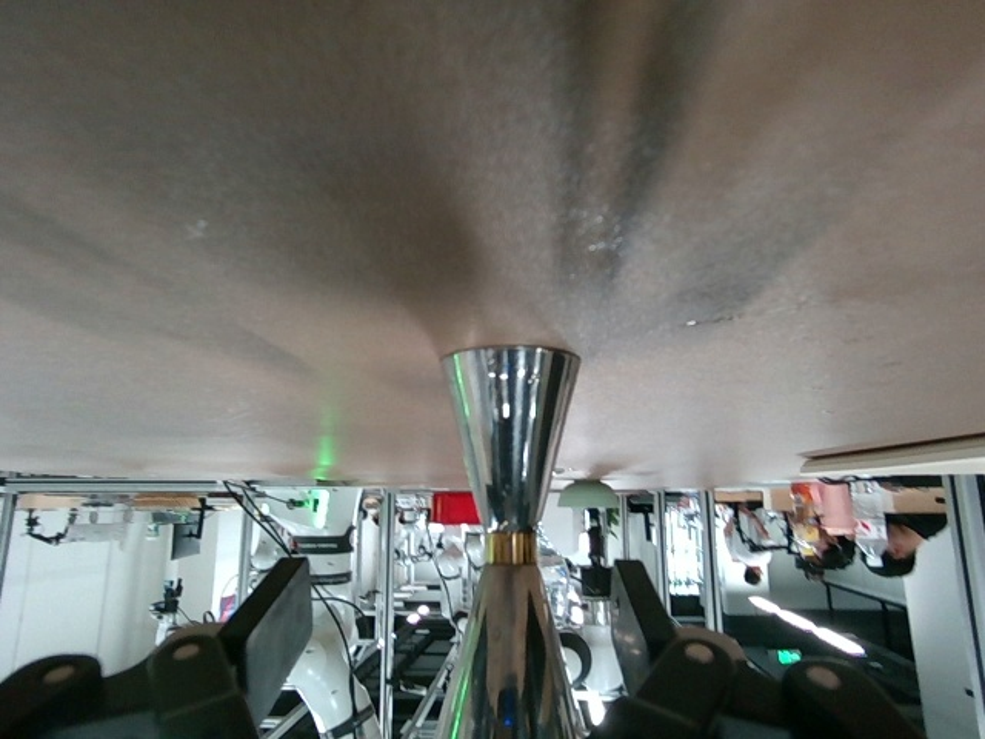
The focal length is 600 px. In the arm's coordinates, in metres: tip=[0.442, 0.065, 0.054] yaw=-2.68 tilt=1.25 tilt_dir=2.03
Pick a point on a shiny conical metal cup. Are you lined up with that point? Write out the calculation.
Shiny conical metal cup: pixel (511, 391)
Where the gripper would land if lowered straight down: (458, 463)
Gap right in the image ~ 0.016 m
Gap up in the image ~ 0.018 m
Image right, in the arm's axes = (cos(yaw), sin(yaw)) = (cos(-2.68), sin(-2.68)) = (-0.895, -0.445)
Image up, in the arm's axes = (-sin(yaw), cos(yaw)) = (0.445, -0.895)
Move = gap right * image right + gap up * image up = 0.016 * (-0.895, -0.445) + 0.018 * (0.445, -0.895) = (-0.006, -0.023) m
New position = tip + move = (0.442, 0.065) + (-0.006, -0.023) = (0.436, 0.042) m
Length of the move = sqrt((-0.006)**2 + (-0.023)**2) = 0.024 m
Lined up (within 0.02 m)? 0.024 >= 0.02, so no
